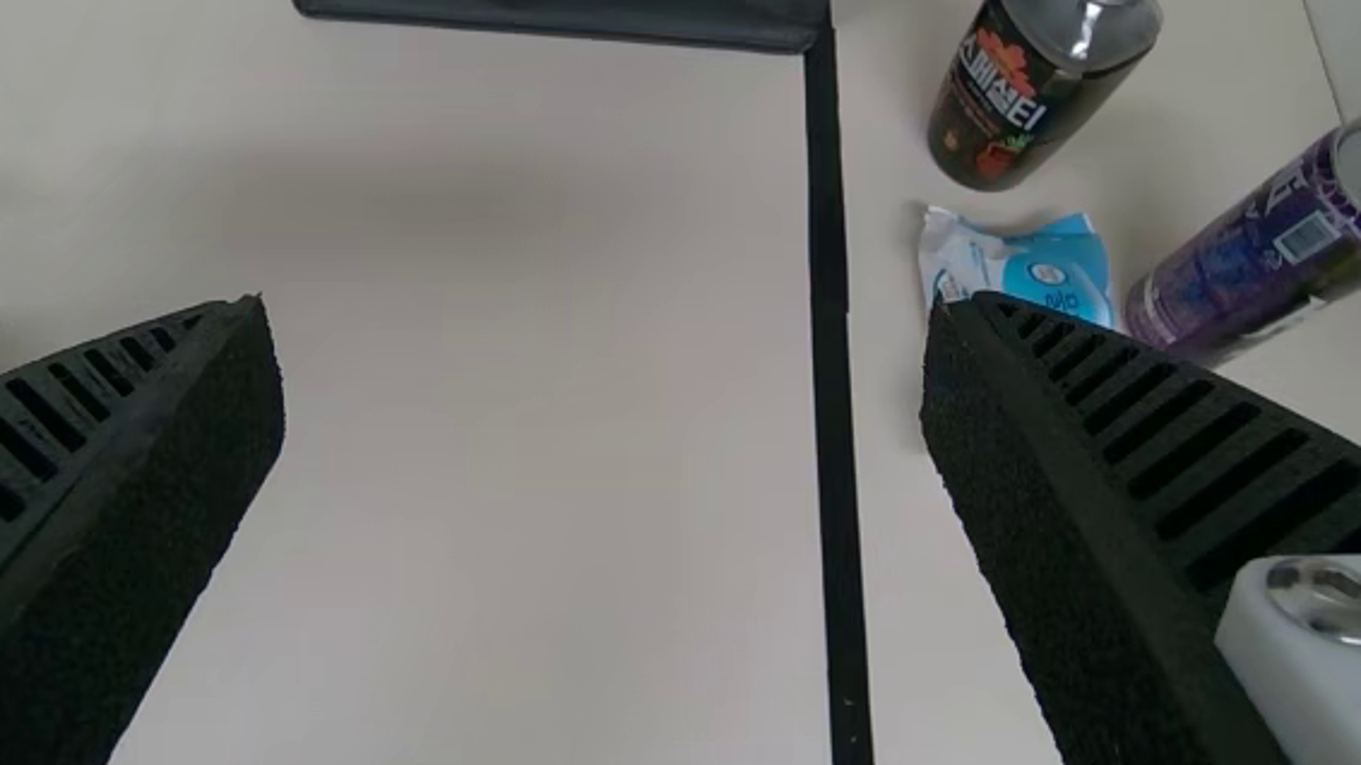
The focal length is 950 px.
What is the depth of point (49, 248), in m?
0.452
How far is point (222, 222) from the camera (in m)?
0.464
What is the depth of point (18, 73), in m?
0.491
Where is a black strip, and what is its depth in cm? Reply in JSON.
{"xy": [825, 179], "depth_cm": 50.5}
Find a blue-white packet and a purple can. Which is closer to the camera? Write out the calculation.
Blue-white packet: at (1049, 268), depth ≈ 42.6 cm
Purple can: at (1345, 215), depth ≈ 35.2 cm
Compare the depths: 35.2 < 42.6
Closer to the camera: purple can
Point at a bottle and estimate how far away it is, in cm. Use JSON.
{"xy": [1066, 22], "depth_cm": 40.1}
